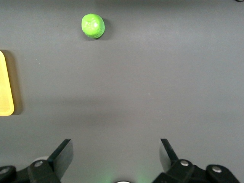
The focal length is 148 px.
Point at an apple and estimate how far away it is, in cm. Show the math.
Location: (93, 26)
Endpoints: (93, 13), (93, 38)
Span in the image = 38 - 13 = 25 px
Actual span ≈ 7.6 cm
Depth = focal length * actual span / span in the image = 148 * 7.6 / 25 = 45.0 cm
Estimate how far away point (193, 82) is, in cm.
56.4
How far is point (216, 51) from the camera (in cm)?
53.4
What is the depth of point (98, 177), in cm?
67.8
